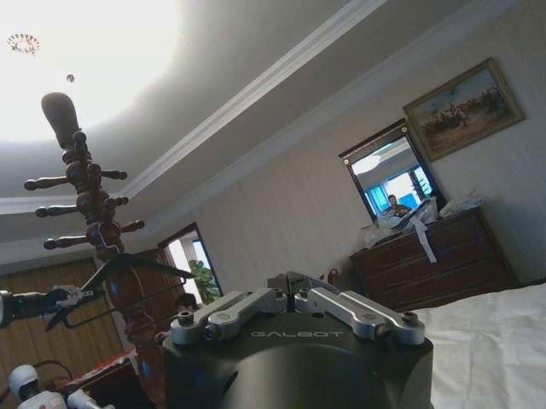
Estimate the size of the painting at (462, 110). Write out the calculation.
Actual size ~ 60.0 cm
Opposite edges: (448, 82), (477, 140)
Apparent size = sqrt((477 - 448)**2 + (140 - 82)**2) = 65 px
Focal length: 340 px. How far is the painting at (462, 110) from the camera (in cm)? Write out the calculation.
Distance = focal length * actual size / apparent size = 340 * 60.0 / 65 = 313.8 cm
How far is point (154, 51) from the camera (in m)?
2.137
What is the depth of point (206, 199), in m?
4.780
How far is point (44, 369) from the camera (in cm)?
401.0
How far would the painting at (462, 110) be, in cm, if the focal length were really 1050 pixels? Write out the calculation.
Distance = focal length * actual size / apparent size = 1050 * 60.0 / 65 = 969.2 cm
